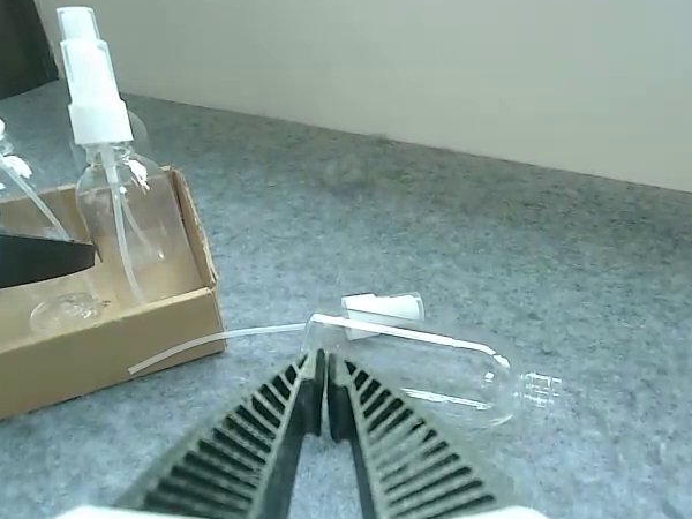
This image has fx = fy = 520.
depth to the bare bottle at (433, 365):
255mm.
depth to pixel (494, 302):
290mm.
depth to pixel (158, 128):
525mm.
depth to pixel (60, 98):
612mm.
depth to pixel (614, 437):
217mm.
